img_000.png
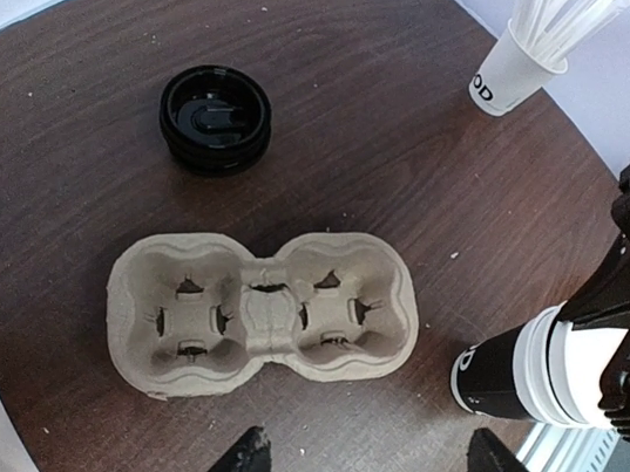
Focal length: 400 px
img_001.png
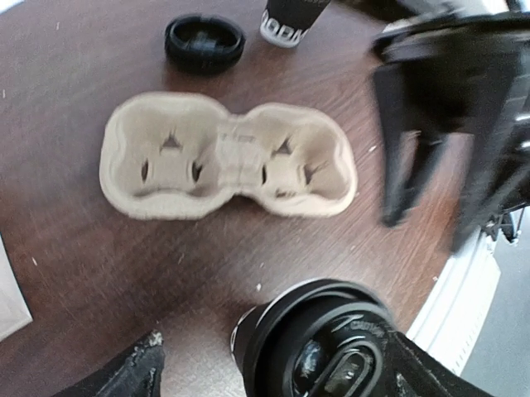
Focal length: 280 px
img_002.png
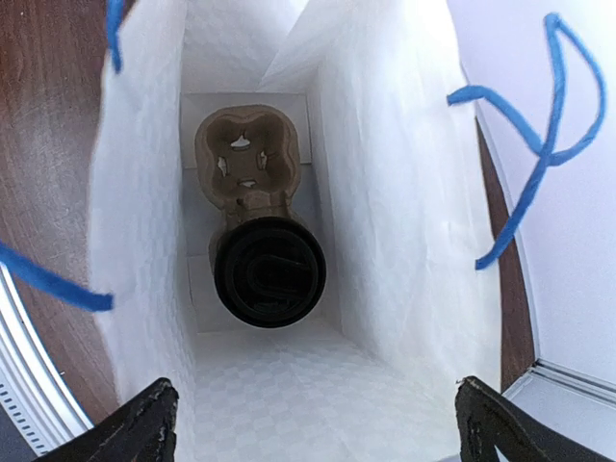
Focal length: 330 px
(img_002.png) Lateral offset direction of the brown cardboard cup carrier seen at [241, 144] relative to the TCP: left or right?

It's left for the brown cardboard cup carrier seen at [241, 144].

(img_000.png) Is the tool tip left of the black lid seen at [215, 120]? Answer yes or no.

no

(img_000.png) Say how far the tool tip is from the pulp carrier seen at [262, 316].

Approximately 16.8 centimetres.

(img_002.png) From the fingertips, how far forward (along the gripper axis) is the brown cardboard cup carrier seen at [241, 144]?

Something like 29.7 centimetres.

